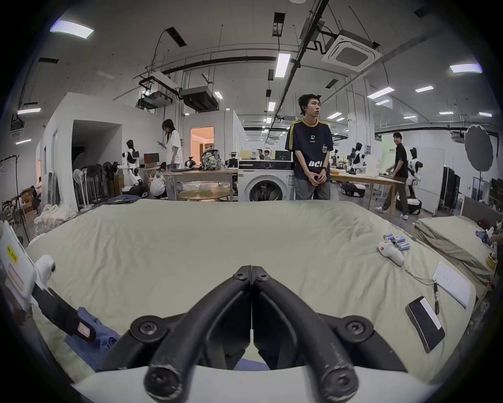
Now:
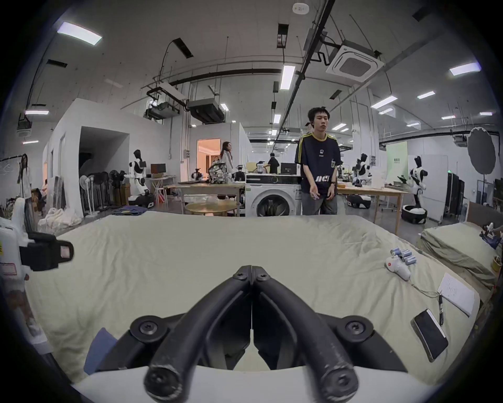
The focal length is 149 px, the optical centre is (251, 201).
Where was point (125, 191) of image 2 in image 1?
[119, 182]
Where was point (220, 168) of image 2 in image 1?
[212, 154]
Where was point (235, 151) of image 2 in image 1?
[229, 139]
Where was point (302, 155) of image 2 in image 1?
[294, 141]
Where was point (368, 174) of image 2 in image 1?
[363, 163]
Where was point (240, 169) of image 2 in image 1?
[233, 156]
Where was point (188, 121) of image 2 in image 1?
[181, 109]
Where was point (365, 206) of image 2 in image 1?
[359, 194]
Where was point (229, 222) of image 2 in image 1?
[221, 208]
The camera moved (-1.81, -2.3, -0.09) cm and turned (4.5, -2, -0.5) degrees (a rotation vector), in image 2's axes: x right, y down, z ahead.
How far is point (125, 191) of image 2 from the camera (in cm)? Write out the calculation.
Same point in image 1: (119, 182)
Lens distortion: too large to triangulate
Depth: about 360.2 cm
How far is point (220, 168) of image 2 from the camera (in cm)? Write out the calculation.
Same point in image 1: (212, 154)
Lens distortion: small
Corrected for the turn = (212, 154) rotated by (-4.5, 2, 0.5) degrees = (219, 167)
Disparity in x = 219 - 220 = -1 px, too small to triangulate
Depth: about 171.7 cm
